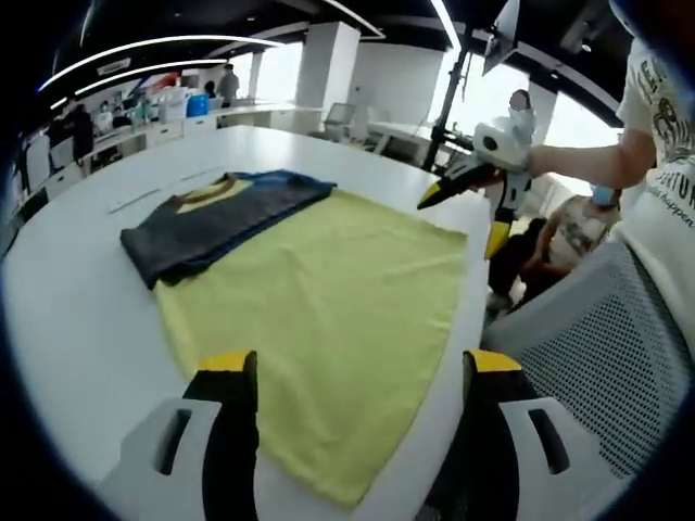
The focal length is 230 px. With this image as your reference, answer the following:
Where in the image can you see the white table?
(87, 315)

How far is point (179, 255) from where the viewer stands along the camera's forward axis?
0.628 ft

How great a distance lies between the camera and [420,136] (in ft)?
6.084

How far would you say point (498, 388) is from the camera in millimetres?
68

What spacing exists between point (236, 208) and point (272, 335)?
8.15 inches

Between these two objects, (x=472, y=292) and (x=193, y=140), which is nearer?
(x=472, y=292)

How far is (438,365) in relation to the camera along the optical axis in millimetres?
166

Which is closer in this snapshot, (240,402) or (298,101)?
(240,402)

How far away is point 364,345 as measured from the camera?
17.1cm

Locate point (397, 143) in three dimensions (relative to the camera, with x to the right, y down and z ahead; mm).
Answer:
(465, -1307, 2425)

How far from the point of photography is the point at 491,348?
185mm

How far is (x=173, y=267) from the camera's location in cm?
17.5

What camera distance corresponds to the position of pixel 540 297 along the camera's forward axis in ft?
0.549

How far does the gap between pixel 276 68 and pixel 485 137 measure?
6122 mm

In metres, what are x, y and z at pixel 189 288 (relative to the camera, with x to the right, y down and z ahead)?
(-0.155, 0.029, 0.170)

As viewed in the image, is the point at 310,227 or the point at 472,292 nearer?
the point at 472,292

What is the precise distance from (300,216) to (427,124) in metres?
4.757

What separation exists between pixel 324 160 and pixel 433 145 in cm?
54.5
